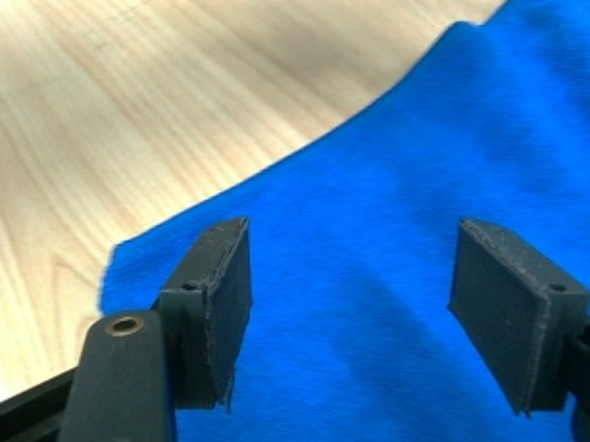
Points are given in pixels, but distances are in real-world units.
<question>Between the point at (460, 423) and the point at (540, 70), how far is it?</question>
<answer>15.8 centimeters</answer>
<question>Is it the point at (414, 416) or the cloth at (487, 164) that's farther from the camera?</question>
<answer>the cloth at (487, 164)</answer>
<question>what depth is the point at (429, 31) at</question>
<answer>21.6 centimeters</answer>
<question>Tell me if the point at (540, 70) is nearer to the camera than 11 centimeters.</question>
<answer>no</answer>
